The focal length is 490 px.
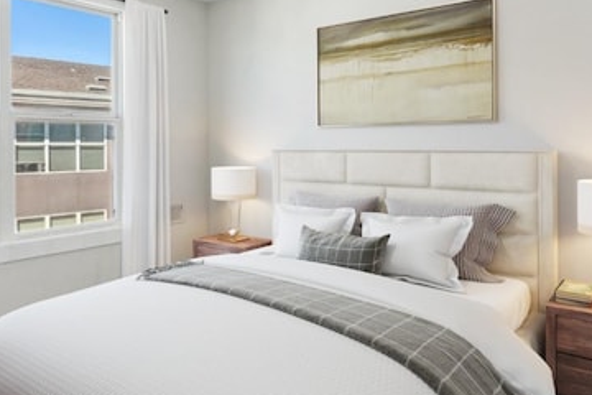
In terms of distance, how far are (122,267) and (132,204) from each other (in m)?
0.50

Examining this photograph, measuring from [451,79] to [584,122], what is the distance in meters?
0.81

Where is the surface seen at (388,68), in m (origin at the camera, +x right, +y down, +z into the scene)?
(0.65, -0.91, 3.36)

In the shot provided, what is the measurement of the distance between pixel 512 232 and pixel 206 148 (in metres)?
2.83

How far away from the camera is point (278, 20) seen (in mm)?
3958

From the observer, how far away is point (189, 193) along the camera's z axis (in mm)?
4508

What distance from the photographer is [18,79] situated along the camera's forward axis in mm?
3423

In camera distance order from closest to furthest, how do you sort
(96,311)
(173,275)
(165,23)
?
(96,311)
(173,275)
(165,23)

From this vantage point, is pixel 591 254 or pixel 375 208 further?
pixel 375 208

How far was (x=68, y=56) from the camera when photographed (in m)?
3.70

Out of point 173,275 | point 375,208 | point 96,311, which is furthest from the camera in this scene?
point 375,208

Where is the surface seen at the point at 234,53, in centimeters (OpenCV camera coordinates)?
(-54, -129, 430)

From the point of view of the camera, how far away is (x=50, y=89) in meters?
3.59

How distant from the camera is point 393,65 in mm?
3335

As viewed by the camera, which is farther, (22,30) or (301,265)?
(22,30)

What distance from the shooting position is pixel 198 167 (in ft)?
15.0

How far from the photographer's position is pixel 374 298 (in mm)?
2153

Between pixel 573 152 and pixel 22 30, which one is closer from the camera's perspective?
pixel 573 152

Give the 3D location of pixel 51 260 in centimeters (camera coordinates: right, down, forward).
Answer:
(-174, 44, 365)

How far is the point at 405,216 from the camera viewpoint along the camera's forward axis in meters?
3.00

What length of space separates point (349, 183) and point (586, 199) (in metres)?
1.58

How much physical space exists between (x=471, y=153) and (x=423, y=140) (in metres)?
0.40

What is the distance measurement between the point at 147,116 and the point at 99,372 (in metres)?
2.69
